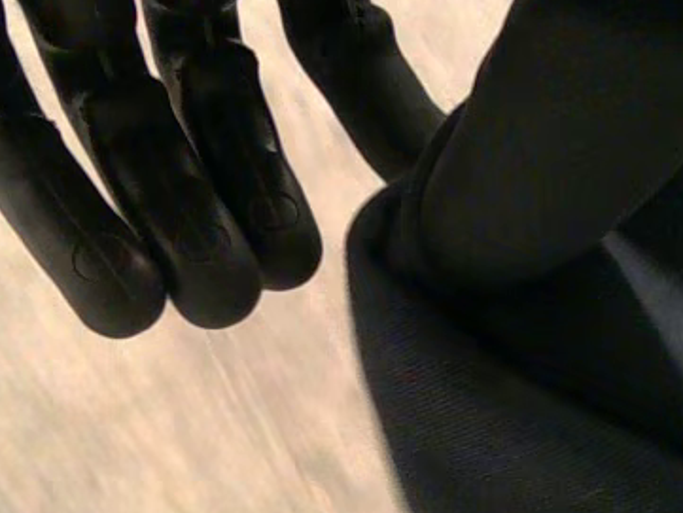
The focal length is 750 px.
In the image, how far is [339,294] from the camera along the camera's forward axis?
0.762m

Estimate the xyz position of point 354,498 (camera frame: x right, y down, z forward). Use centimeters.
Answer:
(1.3, 24.9, 74.6)

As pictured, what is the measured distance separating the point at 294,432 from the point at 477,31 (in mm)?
479

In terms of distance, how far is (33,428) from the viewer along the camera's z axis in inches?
25.47

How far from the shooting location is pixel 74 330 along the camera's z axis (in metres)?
0.668

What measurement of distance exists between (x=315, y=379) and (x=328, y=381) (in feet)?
0.047

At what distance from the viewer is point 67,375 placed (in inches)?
26.05

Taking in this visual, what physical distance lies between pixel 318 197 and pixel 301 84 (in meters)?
0.116

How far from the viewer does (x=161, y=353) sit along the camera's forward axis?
27.34 inches

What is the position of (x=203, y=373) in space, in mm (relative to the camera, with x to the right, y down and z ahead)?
(-134, 114, 706)

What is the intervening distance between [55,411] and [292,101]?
1.251 ft

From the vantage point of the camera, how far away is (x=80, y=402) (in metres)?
0.663

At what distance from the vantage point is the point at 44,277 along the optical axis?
2.177 ft

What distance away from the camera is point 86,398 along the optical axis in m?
0.665

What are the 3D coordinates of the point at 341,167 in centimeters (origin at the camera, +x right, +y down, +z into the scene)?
(-0.1, -9.0, 77.9)

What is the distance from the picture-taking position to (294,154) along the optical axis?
2.507ft
